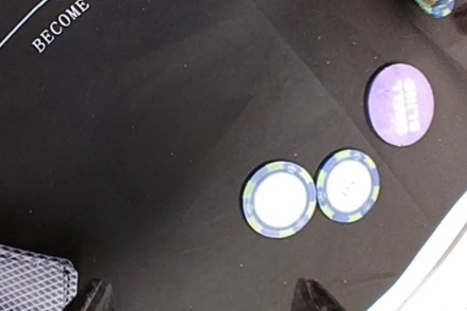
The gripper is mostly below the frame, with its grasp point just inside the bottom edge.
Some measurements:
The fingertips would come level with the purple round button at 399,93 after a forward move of 0.110 meters.
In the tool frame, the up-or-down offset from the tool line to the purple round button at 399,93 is 0.019 meters up.
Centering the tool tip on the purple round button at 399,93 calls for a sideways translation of 0.111 meters to the right.
